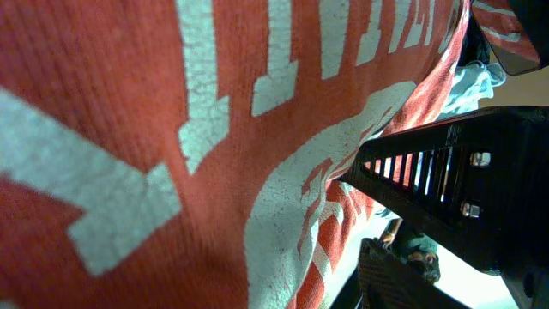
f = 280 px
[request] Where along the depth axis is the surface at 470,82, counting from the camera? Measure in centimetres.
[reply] 36.8
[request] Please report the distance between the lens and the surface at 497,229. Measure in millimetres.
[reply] 105
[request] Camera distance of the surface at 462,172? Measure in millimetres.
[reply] 113
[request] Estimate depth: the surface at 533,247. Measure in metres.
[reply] 0.095
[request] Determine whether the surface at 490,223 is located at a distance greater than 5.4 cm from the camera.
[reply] Yes.
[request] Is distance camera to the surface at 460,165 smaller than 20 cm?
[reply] Yes.
